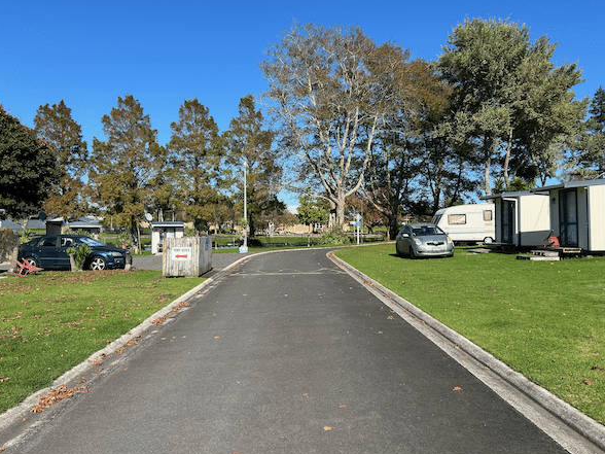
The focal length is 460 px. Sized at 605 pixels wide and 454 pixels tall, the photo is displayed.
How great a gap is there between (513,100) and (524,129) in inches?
173

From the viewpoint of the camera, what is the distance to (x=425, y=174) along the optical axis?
5602 cm

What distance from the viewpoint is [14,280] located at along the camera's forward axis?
1574cm

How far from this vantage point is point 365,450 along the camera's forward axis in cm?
357

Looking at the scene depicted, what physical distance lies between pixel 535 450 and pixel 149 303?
29.3 ft

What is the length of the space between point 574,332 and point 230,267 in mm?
16058

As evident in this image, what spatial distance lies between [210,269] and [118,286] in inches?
216

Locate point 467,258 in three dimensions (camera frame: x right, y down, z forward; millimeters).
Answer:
(7515, 1450, 20936)

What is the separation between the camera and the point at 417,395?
187 inches

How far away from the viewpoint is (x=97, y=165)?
42.3 meters

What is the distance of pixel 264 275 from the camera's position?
690 inches

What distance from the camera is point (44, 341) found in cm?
691

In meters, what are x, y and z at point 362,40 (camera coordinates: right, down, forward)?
(5.61, -17.39, 42.39)

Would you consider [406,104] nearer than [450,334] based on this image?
No

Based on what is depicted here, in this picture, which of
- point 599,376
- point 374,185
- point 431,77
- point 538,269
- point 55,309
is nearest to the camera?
point 599,376

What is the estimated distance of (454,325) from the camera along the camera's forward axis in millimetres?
7628

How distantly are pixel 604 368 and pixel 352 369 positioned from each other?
2.78 metres

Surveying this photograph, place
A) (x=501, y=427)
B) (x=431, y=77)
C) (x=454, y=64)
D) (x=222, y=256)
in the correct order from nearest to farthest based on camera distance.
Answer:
(x=501, y=427) → (x=222, y=256) → (x=454, y=64) → (x=431, y=77)

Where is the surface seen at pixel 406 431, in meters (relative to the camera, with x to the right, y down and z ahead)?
(0.88, 1.73, 3.90)

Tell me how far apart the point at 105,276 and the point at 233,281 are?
5095 mm

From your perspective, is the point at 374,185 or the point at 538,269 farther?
the point at 374,185

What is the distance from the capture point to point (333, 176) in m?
47.1

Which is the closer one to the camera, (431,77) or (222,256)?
(222,256)
